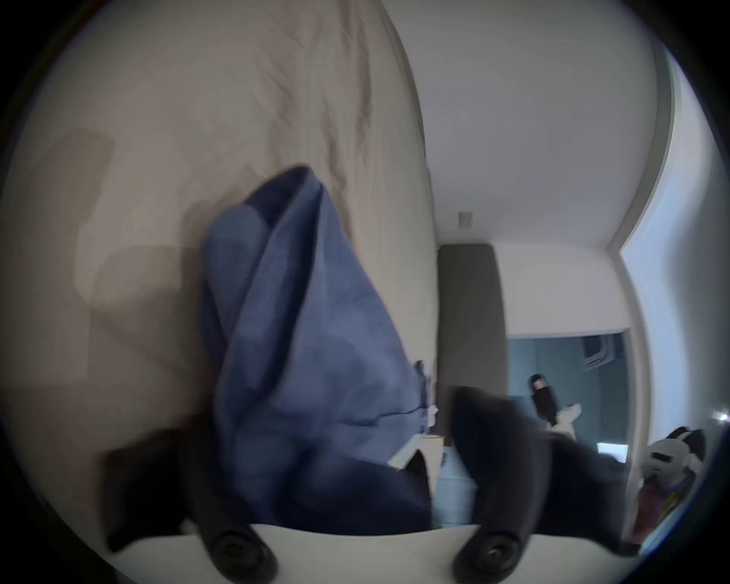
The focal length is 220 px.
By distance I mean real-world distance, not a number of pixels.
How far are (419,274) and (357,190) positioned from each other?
0.472m

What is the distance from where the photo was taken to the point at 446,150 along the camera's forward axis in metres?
1.093

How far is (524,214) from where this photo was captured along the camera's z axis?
1.320 meters

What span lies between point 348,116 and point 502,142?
1.361 meters

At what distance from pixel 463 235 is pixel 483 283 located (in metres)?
0.467

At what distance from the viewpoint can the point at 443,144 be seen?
105.9 cm

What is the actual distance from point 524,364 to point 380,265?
454.2 cm

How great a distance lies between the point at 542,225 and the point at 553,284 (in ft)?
1.628

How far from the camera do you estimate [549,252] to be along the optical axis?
1.471m

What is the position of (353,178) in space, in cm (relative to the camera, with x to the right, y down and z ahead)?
(-1.0, -10.2, 17.5)

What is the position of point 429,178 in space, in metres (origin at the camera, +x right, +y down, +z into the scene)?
(0.440, -0.781, 1.304)

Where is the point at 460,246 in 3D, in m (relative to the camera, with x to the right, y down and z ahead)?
(0.820, -0.400, 1.721)

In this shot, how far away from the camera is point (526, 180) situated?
1080 mm

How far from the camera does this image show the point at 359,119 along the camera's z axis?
0.598ft

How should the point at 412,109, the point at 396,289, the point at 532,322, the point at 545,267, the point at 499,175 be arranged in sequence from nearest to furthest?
the point at 396,289, the point at 412,109, the point at 499,175, the point at 532,322, the point at 545,267

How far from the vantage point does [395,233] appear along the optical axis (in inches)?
12.91

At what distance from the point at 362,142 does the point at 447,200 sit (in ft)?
4.849

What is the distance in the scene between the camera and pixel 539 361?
10.533 feet

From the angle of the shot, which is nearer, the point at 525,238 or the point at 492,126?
the point at 492,126

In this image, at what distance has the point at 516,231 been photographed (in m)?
1.486

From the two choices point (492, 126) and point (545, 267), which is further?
point (545, 267)

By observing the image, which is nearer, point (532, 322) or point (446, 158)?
point (446, 158)

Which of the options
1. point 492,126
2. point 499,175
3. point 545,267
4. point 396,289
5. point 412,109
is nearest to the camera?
point 396,289
